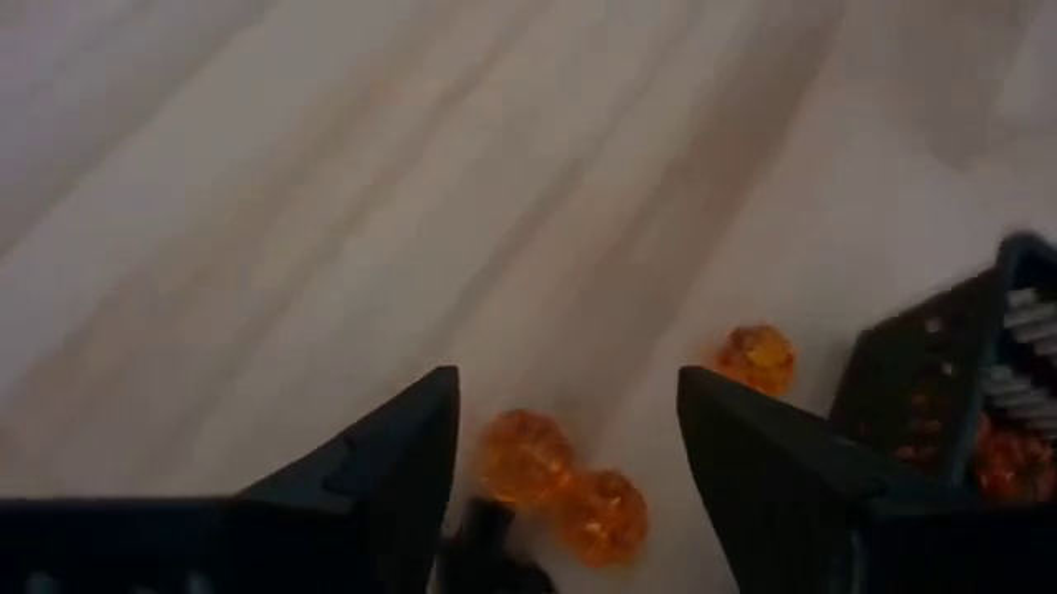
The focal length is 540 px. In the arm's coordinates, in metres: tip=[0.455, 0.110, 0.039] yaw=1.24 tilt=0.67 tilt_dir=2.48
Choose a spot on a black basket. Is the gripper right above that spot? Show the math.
Black basket: pixel (912, 401)
Where the gripper would land: (540, 408)
Offset right in the picture ≈ 0.086 m
Offset up in the picture ≈ 0.000 m
Picture right, in the arm's axes = (cos(yaw), sin(yaw)) = (cos(1.24), sin(1.24)) = (0.325, 0.946)
Picture up, in the arm's axes = (-sin(yaw), cos(yaw)) = (-0.946, 0.325)
Move = offset right × picture right + offset up × picture up = 0.086 × (0.325, 0.946) + 0.000 × (-0.946, 0.325) = (0.028, 0.081) m
Target = tip + move = (0.455, 0.110) + (0.028, 0.081) = (0.483, 0.191) m
Distance to move = √(0.028² + 0.081²) = 0.086 m
Lined up (within 0.02 m)? 0.086 ≥ 0.02, so no
